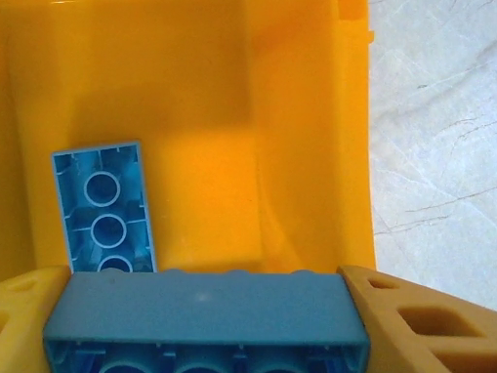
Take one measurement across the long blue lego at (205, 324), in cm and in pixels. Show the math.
Physical span ≈ 5.3 cm
Edges: (47, 324), (362, 324)
Span in pixels = 362 - 47 = 315 px
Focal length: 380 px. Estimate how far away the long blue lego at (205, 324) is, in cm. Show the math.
Depth = focal length × physical span / span in pixels = 380 × 5.3 / 315 = 6.4 cm
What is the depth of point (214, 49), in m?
0.16
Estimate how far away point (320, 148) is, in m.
0.11
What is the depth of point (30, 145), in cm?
15.6
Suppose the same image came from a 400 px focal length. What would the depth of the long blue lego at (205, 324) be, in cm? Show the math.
Depth = focal length × physical span / span in pixels = 400 × 5.3 / 315 = 6.7 cm
